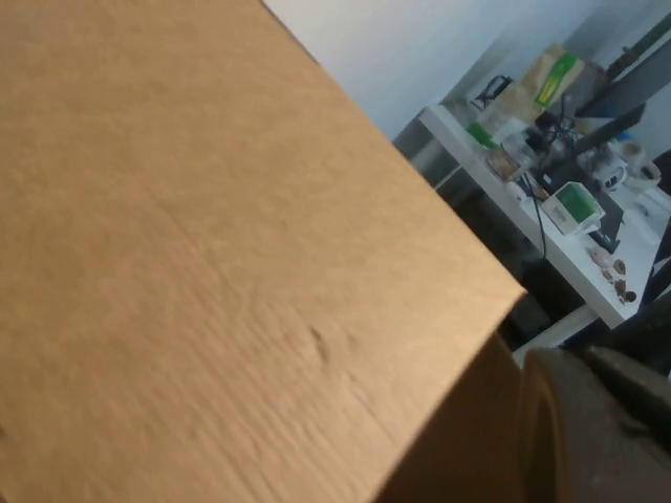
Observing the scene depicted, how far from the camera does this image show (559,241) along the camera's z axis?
4.053ft

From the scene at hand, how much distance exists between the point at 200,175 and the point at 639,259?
140.0 centimetres

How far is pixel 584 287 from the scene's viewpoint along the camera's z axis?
1209mm

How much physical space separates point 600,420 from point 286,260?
0.438ft

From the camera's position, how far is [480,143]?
1.372 metres

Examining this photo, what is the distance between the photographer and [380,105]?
39.93 inches

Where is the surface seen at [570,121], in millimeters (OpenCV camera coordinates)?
(554, -324, 1525)

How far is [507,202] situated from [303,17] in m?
0.693

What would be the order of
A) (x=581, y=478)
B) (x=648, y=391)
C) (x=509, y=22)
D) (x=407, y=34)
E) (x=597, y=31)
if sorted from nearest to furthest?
(x=581, y=478) → (x=648, y=391) → (x=407, y=34) → (x=509, y=22) → (x=597, y=31)

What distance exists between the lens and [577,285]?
3.986ft

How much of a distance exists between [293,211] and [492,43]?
3.287 feet

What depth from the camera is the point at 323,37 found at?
759 millimetres

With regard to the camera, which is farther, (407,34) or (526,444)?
(407,34)

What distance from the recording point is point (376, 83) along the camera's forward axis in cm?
94.5

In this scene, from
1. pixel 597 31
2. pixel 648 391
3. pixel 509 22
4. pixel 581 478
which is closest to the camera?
pixel 581 478

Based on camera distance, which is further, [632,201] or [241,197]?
[632,201]

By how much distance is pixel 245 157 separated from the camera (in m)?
0.229

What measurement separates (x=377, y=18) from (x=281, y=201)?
645 mm

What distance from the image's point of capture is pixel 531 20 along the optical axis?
1.154 meters

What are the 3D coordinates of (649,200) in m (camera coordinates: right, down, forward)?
(0.842, -0.154, 1.738)

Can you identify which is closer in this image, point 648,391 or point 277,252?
point 648,391

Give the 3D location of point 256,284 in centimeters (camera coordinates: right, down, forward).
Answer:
(-2.5, 0.8, 19.5)

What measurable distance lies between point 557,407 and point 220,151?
160 millimetres
